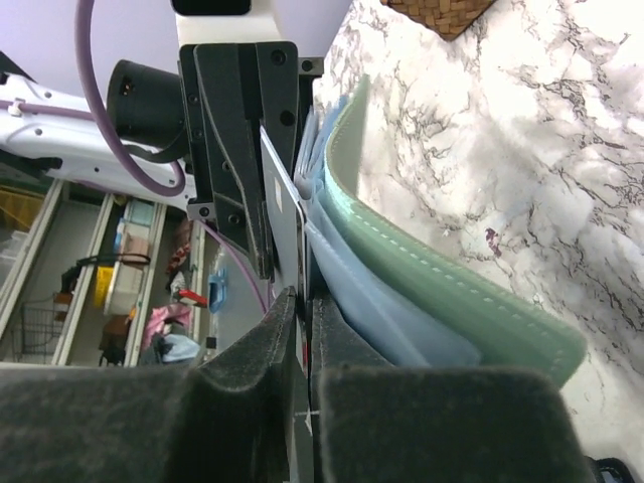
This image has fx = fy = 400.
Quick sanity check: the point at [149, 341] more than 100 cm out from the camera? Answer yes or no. yes
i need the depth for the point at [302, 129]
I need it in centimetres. approximately 21.5 cm
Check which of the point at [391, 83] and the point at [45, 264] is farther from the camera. the point at [45, 264]
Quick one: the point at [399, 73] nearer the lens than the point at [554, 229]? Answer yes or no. no
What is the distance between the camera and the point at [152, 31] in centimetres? approximately 66.3 cm
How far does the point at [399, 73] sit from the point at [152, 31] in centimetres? approximately 46.6 cm
